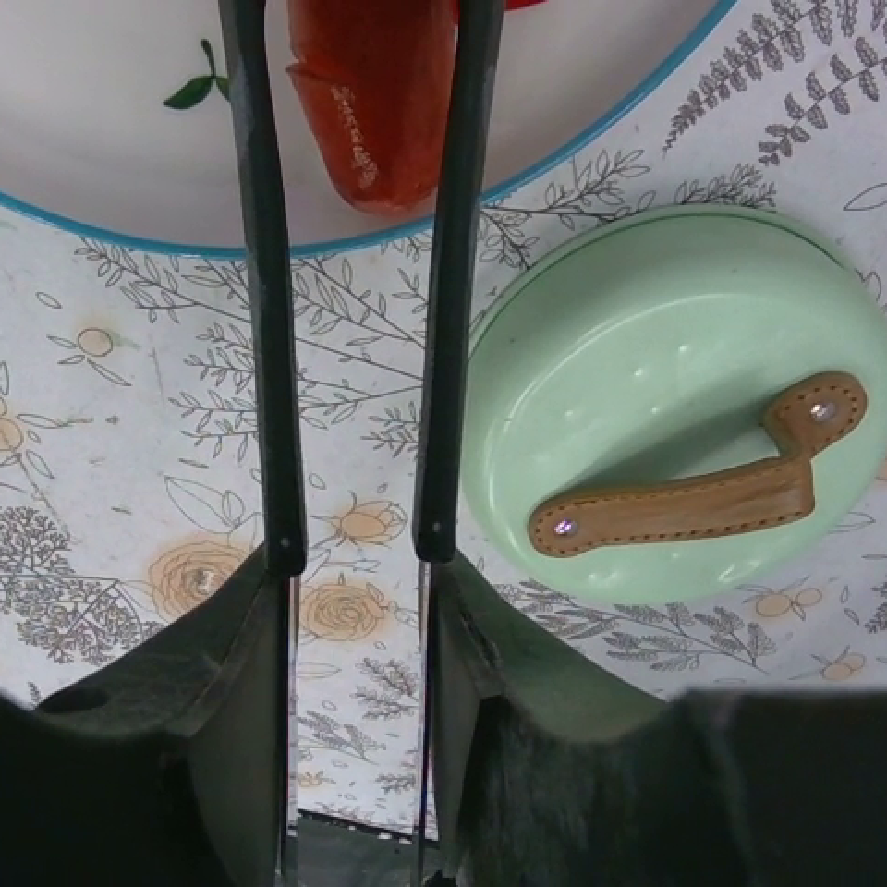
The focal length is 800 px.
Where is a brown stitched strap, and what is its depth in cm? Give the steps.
Position in the image: (751, 498)
Endpoints: (583, 552), (858, 423)
Span in the image = sqrt((858 - 583)**2 + (552 - 423)**2) = 304 px
Physical span ~ 6.9 cm
Distance = focal length * physical span / span in the image = 800 * 6.9 / 304 = 18.2 cm
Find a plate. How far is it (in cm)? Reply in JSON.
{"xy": [15, 91], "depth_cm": 15.4}
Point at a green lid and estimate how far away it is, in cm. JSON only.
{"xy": [697, 305], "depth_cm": 16.9}
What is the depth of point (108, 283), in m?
0.19
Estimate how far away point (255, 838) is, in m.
0.09
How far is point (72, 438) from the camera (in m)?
0.22
